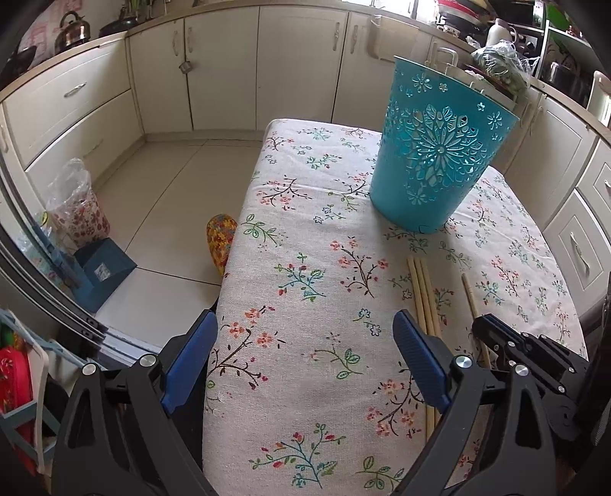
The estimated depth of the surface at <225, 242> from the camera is 23.0 inches.
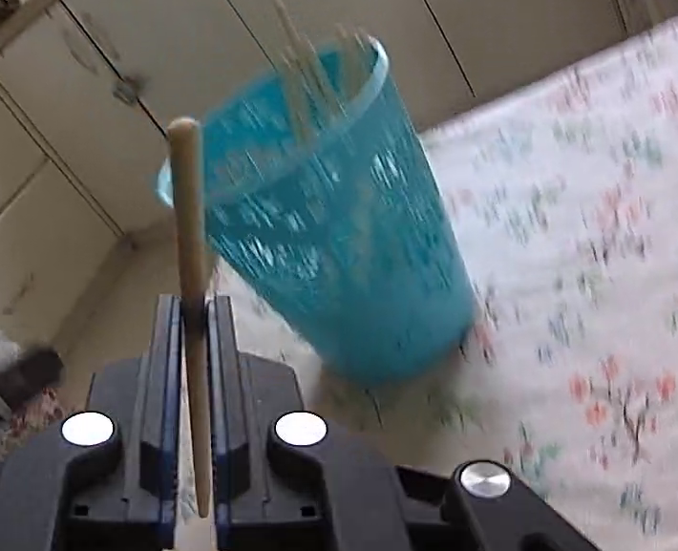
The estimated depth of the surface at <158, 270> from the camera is 62.0 inches.
